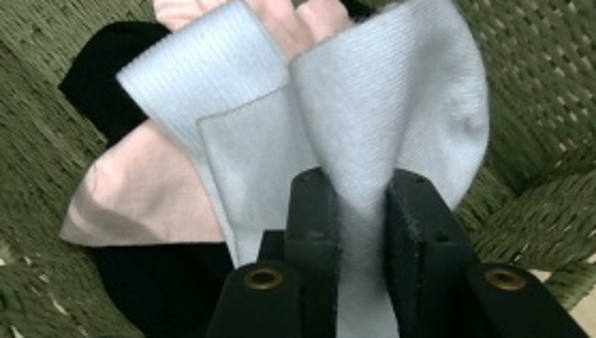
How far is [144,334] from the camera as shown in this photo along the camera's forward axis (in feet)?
0.823

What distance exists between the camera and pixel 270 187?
0.143 meters

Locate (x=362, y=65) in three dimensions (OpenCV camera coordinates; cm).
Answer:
(1.2, -2.0, 9.0)

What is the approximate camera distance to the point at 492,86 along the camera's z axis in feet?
0.943

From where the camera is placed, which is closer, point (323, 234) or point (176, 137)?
point (323, 234)

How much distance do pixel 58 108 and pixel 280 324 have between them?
0.254 meters

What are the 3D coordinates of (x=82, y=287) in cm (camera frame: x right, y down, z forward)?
(-10.5, 5.8, 23.0)

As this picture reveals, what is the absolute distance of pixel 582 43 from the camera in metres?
0.208

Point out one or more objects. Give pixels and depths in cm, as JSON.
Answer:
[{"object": "pale blue-white sock", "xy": [368, 123], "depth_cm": 9.3}, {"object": "pink sock", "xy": [131, 195], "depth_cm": 23.7}]

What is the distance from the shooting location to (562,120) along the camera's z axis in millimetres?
257

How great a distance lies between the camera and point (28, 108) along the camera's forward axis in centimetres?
26.8

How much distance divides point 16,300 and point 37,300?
13 millimetres

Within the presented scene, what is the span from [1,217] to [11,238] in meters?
0.017

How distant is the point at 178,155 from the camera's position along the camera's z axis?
242mm

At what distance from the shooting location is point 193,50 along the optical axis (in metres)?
0.222

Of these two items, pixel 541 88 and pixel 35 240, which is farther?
pixel 541 88

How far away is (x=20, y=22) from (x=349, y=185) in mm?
255

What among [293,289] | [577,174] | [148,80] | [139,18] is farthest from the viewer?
[139,18]
